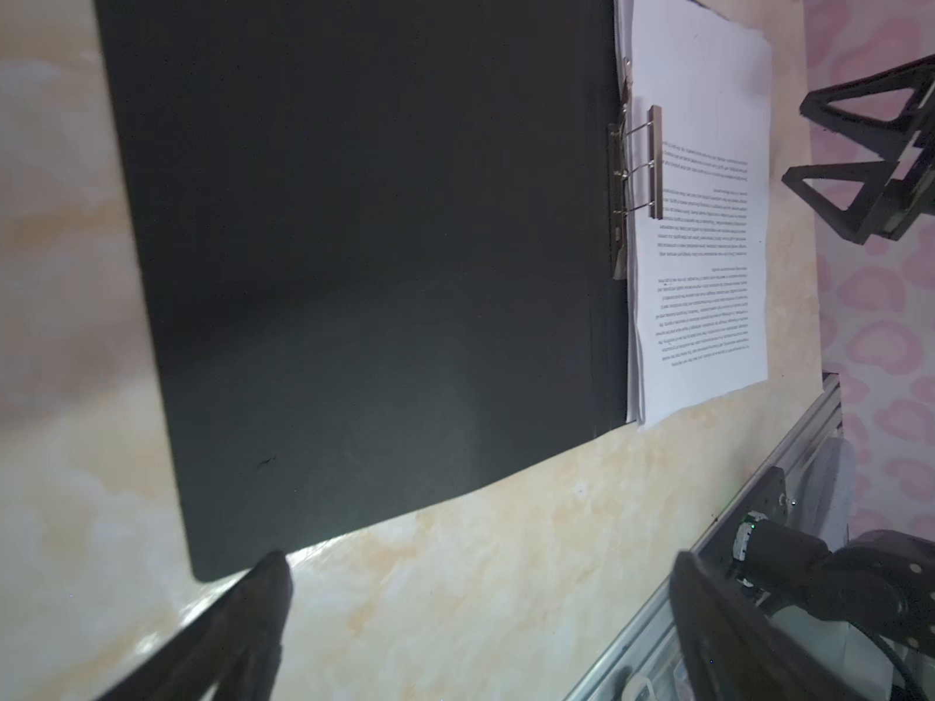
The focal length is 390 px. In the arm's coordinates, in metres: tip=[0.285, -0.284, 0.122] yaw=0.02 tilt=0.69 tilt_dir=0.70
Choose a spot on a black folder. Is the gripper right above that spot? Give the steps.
Black folder: at (364, 154)
Where the gripper would land: (345, 454)
Gap right in the picture ≈ 0.011 m
Gap up in the picture ≈ 0.132 m
Picture right, in the arm's axes = (cos(yaw), sin(yaw)) = (cos(0.02), sin(0.02)) = (1.000, 0.020)
Picture up, in the arm's axes = (-sin(yaw), cos(yaw)) = (-0.020, 1.000)
Move = gap right × picture right + gap up × picture up = 0.011 × (1.000, 0.020) + 0.132 × (-0.020, 1.000) = (0.008, 0.132) m
Goal = tip + move = (0.285, -0.284) + (0.008, 0.132) = (0.293, -0.152) m
Length of the move = √(0.008² + 0.132²) = 0.132 m
Lined up (within 0.02 m)? 0.132 ≥ 0.02, so no
